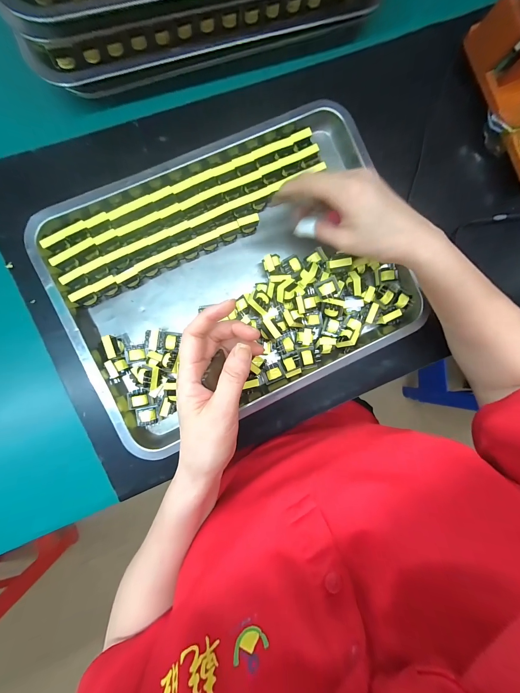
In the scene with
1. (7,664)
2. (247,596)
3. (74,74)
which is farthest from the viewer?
(7,664)

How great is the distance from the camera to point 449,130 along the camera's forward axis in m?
0.36

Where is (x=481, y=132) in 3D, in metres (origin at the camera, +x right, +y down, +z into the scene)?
(0.286, -0.276, 0.341)

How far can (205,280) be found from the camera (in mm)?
314

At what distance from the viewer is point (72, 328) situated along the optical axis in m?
0.27

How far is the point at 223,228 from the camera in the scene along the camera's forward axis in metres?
0.29

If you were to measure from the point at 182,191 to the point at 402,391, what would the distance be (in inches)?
42.92

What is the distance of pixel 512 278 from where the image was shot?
357 millimetres

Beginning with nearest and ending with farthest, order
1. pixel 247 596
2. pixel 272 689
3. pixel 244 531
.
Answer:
pixel 272 689
pixel 247 596
pixel 244 531

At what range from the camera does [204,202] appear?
29.4 cm

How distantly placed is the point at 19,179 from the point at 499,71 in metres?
0.56

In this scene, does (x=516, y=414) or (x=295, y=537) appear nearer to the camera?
(x=295, y=537)

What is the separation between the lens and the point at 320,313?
31.3 centimetres

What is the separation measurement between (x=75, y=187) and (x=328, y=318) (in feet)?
1.14

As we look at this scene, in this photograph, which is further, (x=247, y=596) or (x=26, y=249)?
(x=26, y=249)

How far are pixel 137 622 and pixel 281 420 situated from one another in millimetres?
228

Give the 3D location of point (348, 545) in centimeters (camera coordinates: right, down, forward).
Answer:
(6.2, 13.9, 18.4)

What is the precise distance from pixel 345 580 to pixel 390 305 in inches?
10.67

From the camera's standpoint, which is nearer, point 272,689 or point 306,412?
point 272,689

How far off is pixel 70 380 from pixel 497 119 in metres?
0.60

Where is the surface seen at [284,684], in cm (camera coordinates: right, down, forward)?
(1.4, 18.9, 14.7)

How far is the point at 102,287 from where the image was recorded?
277 millimetres

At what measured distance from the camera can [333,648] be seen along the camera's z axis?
146 millimetres
